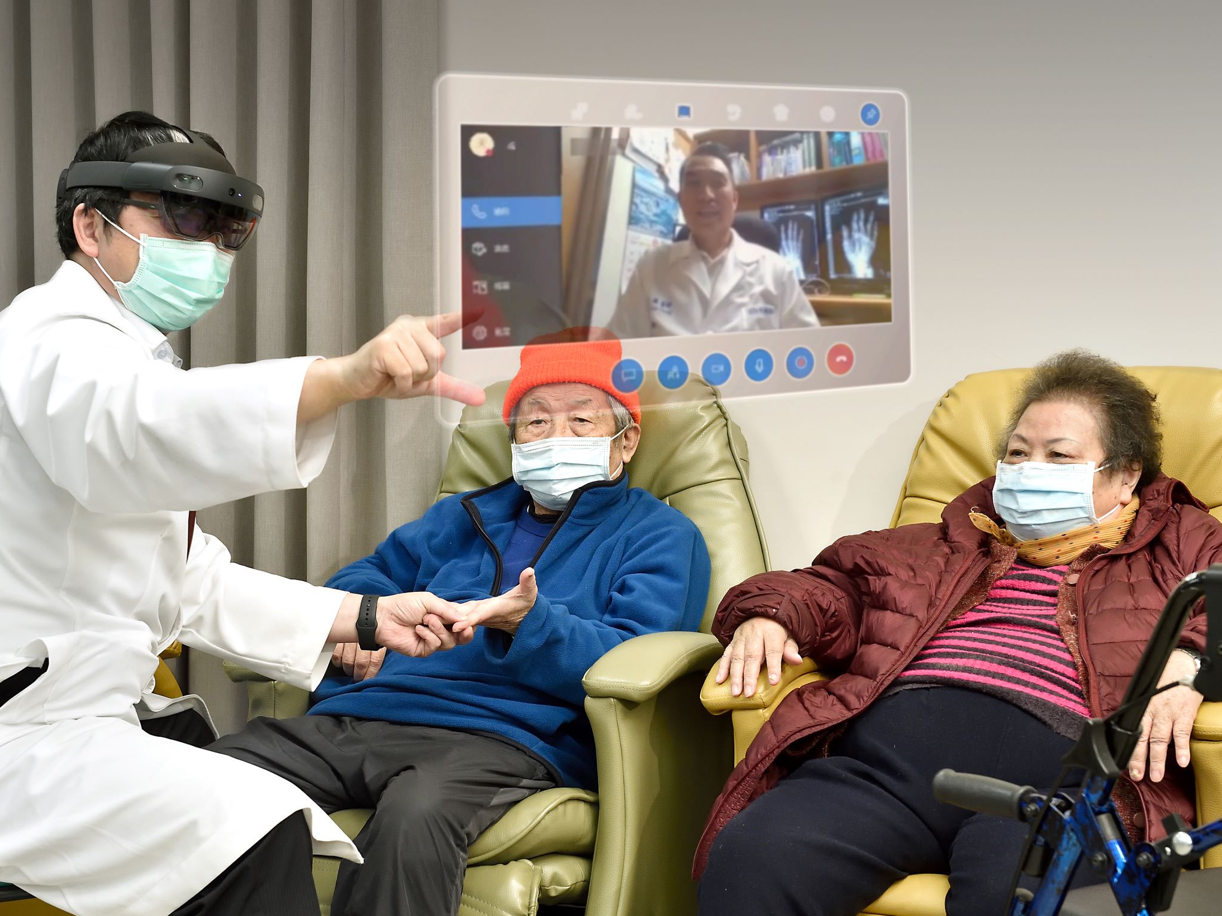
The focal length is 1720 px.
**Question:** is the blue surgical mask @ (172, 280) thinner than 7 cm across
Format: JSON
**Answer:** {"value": false}

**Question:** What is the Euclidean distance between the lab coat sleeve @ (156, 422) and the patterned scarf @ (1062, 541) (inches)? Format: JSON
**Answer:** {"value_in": 46.8}

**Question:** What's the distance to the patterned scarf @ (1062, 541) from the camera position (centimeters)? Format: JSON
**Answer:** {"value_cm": 223.2}

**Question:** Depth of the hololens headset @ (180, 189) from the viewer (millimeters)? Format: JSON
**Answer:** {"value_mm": 1923}

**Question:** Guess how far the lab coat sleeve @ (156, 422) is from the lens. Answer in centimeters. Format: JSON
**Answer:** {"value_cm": 165.9}

